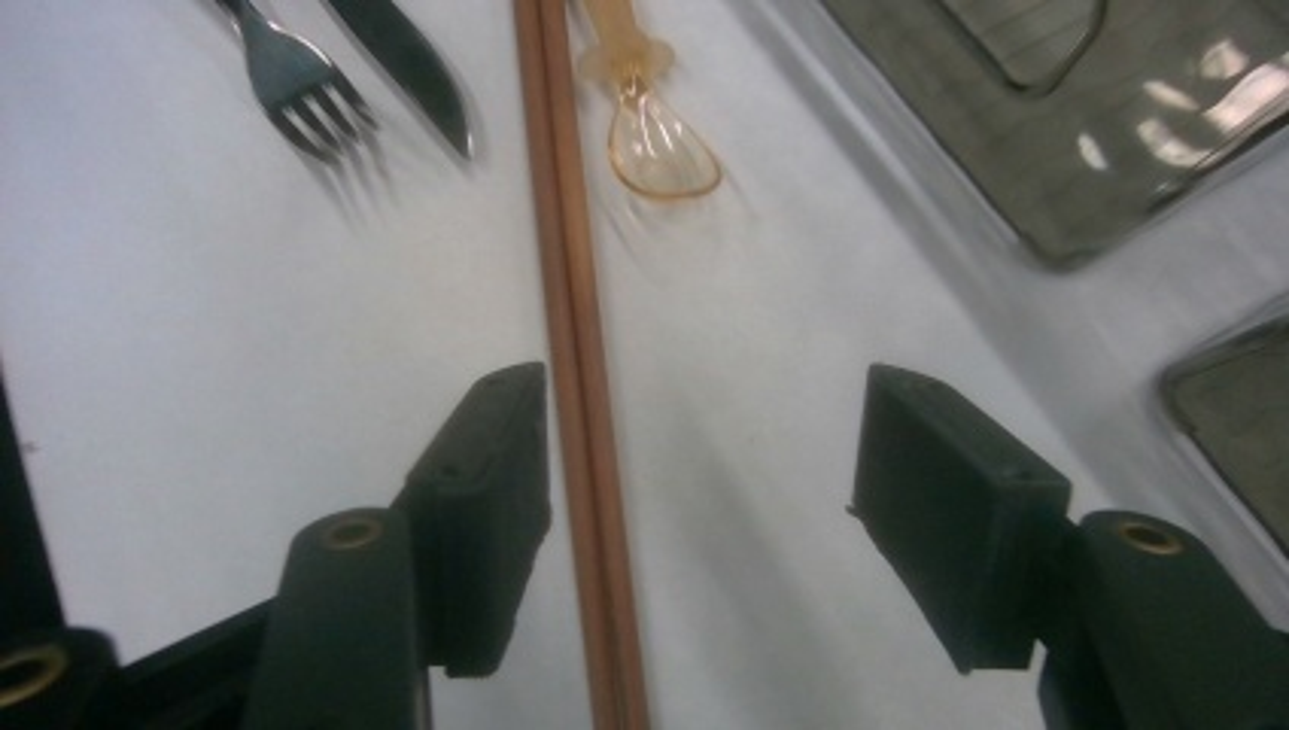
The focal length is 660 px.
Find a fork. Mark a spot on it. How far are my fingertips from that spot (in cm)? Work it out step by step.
Where the fingertips would meet: at (696, 403), depth ~ 11.2 cm
Fork: at (296, 80), depth ~ 18.8 cm
Forward = object depth - fingertip depth = 18.8 - 11.2 = 7.6 cm
Right of the fingertips ~ -10.8 cm
Down from the fingertips ~ -8.8 cm
Total distance = sqrt(forward**2 + right**2 + down**2) = sqrt(7.6**2 + (-10.8)**2 + (-8.8)**2) = 15.9 cm
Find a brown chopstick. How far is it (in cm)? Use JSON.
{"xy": [606, 600], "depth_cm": 14.7}
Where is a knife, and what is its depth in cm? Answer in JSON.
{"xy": [408, 71], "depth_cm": 18.8}
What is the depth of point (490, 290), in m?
0.17
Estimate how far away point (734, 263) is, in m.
0.17
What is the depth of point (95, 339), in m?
0.17
